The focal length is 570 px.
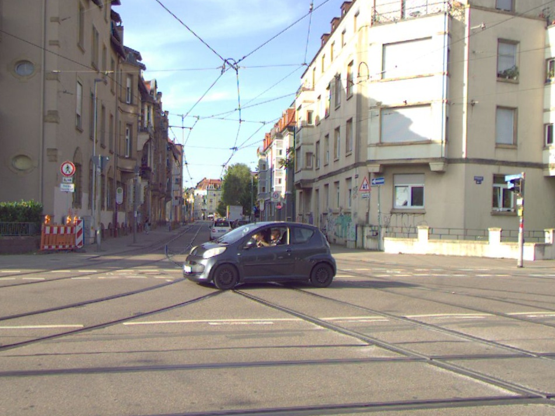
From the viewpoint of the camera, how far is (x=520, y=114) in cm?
3318

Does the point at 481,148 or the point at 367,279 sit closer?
the point at 367,279

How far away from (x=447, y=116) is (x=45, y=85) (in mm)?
20058

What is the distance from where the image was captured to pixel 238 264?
1252 centimetres

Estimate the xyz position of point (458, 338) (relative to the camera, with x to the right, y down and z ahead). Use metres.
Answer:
(2.25, 1.60, 7.85)

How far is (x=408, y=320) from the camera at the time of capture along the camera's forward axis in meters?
8.86

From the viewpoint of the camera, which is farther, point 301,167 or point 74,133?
point 301,167

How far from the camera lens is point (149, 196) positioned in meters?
66.9

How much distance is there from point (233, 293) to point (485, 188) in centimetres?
2428

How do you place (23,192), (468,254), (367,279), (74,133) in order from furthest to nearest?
(74,133) → (468,254) → (23,192) → (367,279)

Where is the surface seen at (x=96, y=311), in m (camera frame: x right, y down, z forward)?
(-2.64, 1.45, 8.07)

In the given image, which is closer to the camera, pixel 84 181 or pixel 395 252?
pixel 395 252

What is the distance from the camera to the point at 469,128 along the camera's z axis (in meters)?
31.4

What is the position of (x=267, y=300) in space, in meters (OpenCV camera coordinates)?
(-0.20, 1.54, 10.07)

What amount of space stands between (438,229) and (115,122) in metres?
22.2

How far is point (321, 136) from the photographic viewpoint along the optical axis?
141 feet

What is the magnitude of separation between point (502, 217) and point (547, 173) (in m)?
3.89

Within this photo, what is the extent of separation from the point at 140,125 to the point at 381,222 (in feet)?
93.1

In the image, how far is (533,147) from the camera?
33685mm

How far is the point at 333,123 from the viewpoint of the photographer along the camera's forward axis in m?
39.2

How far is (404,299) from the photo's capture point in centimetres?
1112

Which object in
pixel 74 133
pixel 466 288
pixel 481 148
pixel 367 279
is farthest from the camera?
pixel 481 148

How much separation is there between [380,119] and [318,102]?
12589 mm
